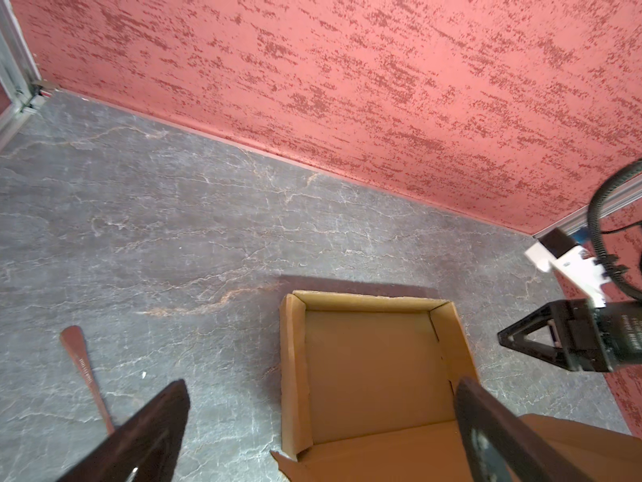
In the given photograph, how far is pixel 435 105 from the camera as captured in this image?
470mm

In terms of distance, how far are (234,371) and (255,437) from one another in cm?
7.0

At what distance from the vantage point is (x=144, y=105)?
0.48 metres

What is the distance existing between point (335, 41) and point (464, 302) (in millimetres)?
488

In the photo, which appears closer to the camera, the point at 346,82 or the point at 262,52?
the point at 262,52

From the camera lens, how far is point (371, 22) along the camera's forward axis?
0.37 metres

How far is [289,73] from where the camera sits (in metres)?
0.43

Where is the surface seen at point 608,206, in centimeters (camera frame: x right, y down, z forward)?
(71.8, -8.0, 67.3)

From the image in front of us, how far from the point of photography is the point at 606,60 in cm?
41.2

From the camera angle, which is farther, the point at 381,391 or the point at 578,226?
the point at 578,226

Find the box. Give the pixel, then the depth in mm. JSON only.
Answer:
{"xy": [373, 367], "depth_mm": 400}

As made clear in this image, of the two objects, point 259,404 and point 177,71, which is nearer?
point 259,404

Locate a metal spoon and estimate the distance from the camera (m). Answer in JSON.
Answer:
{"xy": [83, 367], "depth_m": 0.278}

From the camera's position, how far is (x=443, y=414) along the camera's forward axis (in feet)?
1.34

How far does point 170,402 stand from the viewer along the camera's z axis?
86mm

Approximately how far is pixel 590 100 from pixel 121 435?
0.70 meters

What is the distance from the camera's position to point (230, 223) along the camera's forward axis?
0.42 meters

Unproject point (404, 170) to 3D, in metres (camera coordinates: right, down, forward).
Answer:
(0.184, -0.145, 0.597)

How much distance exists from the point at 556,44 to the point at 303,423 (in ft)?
1.93
